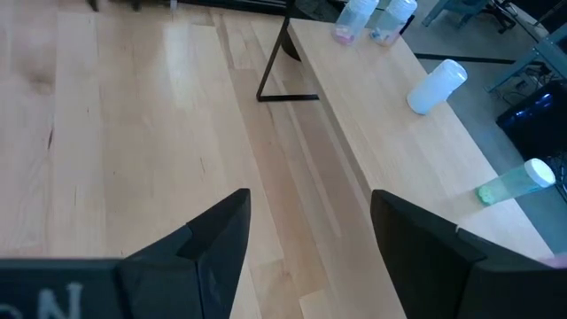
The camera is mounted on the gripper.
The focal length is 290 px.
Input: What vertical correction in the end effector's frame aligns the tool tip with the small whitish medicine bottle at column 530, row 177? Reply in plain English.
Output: Go 5.6 cm down.
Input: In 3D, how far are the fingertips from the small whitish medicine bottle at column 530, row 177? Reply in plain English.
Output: Looks like 27.0 cm.
